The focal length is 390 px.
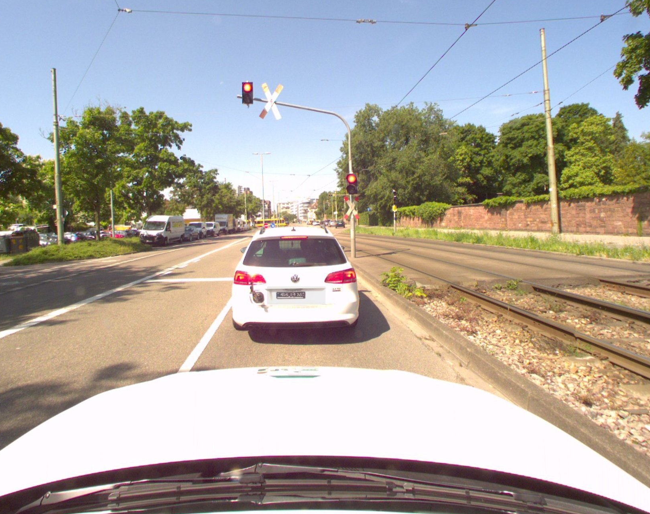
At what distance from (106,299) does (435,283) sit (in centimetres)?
676

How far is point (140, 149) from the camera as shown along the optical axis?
3062 cm

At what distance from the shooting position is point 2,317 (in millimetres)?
6258

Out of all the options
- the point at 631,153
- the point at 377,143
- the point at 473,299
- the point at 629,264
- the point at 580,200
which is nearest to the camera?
the point at 473,299

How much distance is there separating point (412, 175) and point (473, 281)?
4525 centimetres

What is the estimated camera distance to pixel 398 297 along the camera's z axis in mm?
7123

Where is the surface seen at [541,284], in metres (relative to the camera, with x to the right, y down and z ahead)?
(4.45, 0.51, 8.74)

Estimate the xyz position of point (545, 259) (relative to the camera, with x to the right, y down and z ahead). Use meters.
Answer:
(6.33, -0.01, 12.14)

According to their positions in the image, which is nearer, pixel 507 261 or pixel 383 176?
pixel 507 261

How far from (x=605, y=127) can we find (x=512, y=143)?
593 inches

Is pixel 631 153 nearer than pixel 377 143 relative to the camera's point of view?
No

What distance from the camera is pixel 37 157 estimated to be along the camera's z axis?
53.1 metres

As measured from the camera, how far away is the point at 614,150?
73.7 metres

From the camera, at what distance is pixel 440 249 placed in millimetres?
16430

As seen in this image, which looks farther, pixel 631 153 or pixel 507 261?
pixel 631 153

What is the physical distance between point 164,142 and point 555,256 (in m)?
31.9

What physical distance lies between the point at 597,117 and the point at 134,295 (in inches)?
3419

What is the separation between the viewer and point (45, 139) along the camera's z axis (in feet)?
72.0

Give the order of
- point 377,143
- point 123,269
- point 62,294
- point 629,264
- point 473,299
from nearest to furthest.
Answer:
point 473,299 → point 62,294 → point 629,264 → point 123,269 → point 377,143

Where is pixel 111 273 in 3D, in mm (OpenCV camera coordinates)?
(-7172, 525, 12334)

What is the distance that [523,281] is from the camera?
8.33m

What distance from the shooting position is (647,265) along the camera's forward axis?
1017 centimetres

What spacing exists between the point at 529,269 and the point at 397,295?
444 centimetres
